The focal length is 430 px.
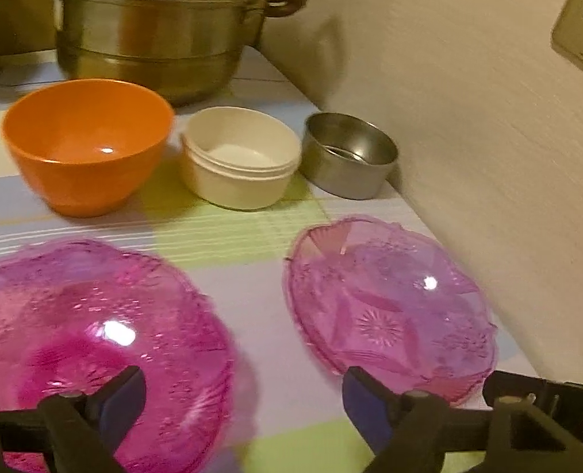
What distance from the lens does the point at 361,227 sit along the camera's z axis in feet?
1.242

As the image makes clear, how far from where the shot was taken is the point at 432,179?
0.478m

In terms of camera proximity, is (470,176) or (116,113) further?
(470,176)

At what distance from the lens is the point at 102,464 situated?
0.062 m

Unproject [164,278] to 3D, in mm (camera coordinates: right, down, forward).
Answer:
(-82, 26, 268)

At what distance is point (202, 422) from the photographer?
0.213 m

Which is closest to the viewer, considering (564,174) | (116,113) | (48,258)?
(48,258)

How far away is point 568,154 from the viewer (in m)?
0.329

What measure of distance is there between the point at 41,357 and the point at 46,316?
0.029 meters

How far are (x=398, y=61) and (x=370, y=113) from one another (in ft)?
0.280

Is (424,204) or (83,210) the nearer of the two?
(83,210)

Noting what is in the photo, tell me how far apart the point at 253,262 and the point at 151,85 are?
263 millimetres

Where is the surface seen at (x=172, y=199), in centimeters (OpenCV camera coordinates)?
(-11.0, -3.6, 39.1)

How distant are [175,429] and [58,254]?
0.140 metres

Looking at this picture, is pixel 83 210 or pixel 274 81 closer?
pixel 83 210

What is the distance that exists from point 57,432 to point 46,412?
0.41 inches

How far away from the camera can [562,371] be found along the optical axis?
34.5 centimetres

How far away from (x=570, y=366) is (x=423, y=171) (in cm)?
27.3

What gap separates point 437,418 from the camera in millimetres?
87

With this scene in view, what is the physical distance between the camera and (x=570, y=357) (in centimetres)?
33.8

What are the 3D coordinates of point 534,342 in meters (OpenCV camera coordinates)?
(0.249, 0.101, 0.375)

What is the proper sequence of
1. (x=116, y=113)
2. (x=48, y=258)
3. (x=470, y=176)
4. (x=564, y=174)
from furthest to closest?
(x=470, y=176), (x=116, y=113), (x=564, y=174), (x=48, y=258)

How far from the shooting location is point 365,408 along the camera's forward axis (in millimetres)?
117
